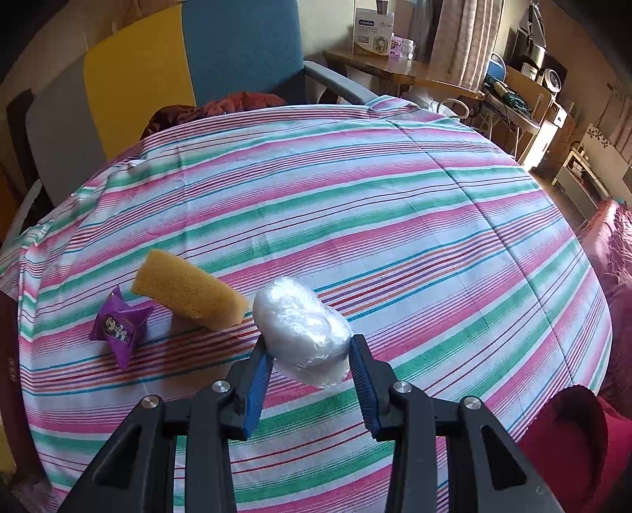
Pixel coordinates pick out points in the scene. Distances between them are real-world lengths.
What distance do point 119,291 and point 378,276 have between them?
0.742ft

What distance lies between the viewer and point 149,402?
6.0 centimetres

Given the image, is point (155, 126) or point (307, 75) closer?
point (155, 126)

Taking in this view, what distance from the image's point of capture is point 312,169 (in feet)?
0.85

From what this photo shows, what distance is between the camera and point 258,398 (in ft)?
0.27

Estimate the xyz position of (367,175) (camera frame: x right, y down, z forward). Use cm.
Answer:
(6.5, -11.5, 25.7)

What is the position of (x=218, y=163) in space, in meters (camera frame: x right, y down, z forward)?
(-0.117, -0.142, 0.269)

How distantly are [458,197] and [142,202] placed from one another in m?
0.39

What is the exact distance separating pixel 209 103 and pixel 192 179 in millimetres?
326

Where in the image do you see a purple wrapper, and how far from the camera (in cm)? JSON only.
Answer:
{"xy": [118, 319], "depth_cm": 13.7}

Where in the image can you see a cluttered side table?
(395, 68)

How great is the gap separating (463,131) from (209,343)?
55.6cm

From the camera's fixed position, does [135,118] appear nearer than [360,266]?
No

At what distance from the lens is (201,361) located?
6.13 inches

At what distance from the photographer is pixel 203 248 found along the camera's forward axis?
206 mm

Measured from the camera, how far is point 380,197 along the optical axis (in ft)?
0.78

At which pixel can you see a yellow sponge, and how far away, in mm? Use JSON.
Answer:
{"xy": [187, 291], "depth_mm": 125}

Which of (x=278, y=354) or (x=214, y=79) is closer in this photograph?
(x=278, y=354)

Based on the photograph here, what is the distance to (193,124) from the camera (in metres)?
0.28

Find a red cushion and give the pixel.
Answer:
(569, 442)

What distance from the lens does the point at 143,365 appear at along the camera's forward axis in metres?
0.15
